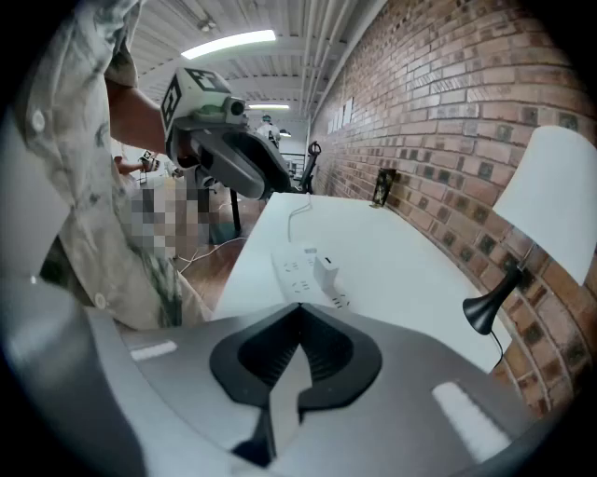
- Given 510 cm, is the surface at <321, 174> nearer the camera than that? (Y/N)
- Y.
